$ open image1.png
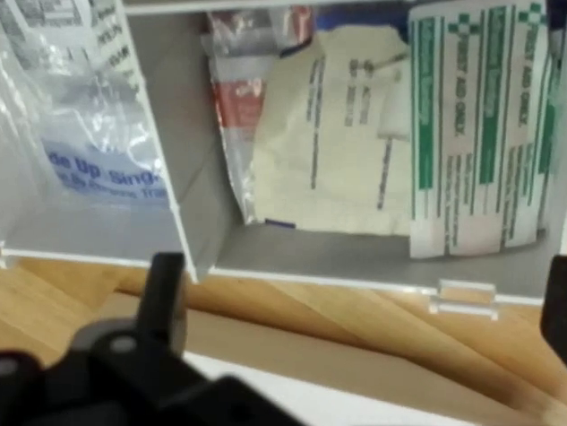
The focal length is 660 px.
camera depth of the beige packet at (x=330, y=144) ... 18.4 cm
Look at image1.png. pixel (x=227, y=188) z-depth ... 22.8 cm
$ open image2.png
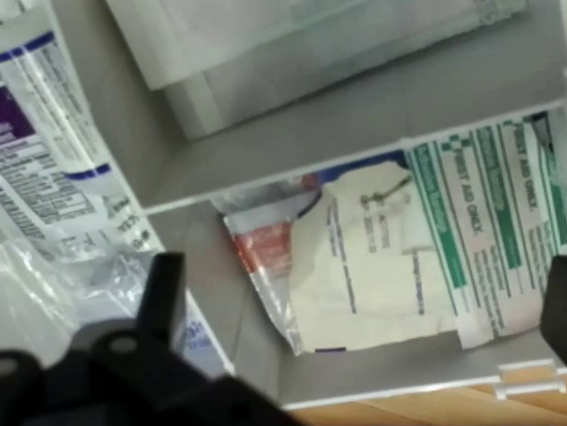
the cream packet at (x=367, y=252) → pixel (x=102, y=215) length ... 9.4 cm
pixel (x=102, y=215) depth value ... 22.3 cm
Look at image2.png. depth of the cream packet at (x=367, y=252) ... 18.8 cm
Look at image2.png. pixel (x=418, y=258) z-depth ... 19.3 cm
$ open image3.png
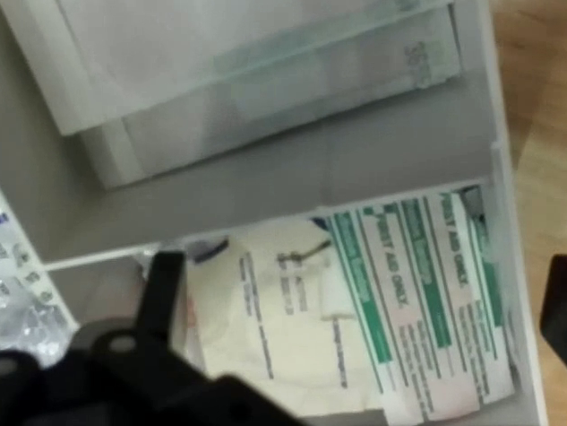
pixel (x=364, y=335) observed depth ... 19.3 cm
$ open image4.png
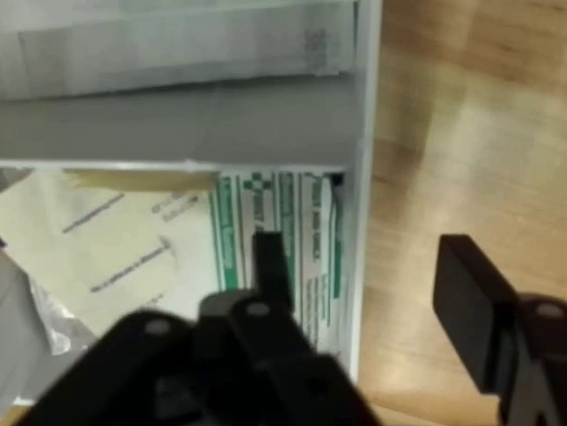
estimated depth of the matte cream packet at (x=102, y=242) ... 17.4 cm
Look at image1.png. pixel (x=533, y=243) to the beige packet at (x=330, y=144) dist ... 7.4 cm
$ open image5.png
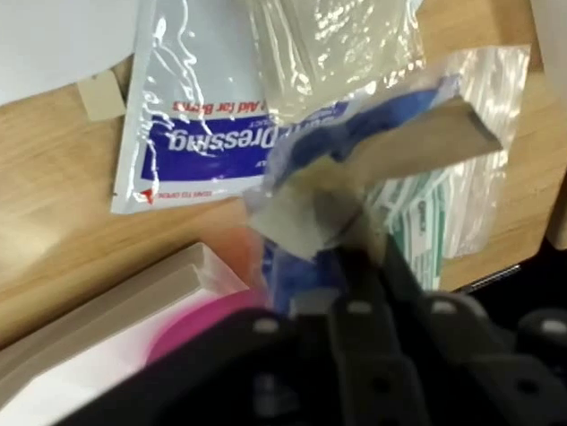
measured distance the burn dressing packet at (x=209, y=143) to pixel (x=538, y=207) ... 27.9 cm
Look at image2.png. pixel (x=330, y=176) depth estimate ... 17.5 cm
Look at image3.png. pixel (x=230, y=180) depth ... 16.8 cm
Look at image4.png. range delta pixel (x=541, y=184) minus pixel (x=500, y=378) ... 5.9 cm
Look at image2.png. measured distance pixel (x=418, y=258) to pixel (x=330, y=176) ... 4.0 cm
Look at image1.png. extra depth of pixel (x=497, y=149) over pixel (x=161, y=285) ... 4.9 cm
